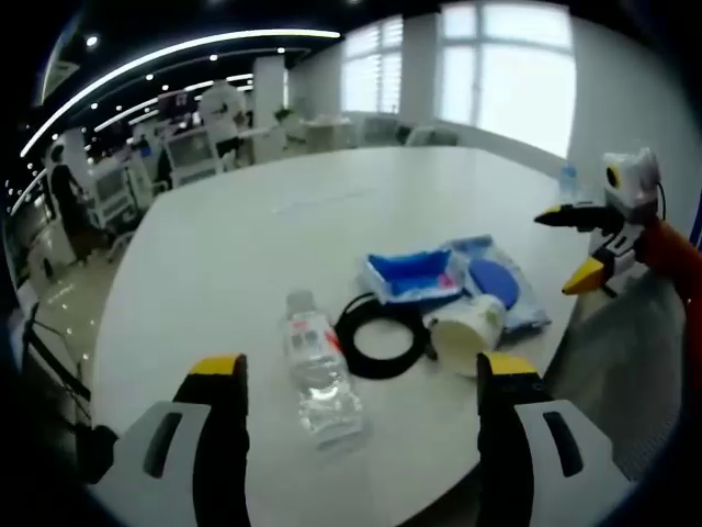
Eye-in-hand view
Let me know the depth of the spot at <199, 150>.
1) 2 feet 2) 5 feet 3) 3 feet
2

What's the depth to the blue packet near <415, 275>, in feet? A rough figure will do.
1 foot

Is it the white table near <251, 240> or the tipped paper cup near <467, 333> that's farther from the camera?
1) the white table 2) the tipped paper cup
1

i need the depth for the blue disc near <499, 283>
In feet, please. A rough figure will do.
1 foot

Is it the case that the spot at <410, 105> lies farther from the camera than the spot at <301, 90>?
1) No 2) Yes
1

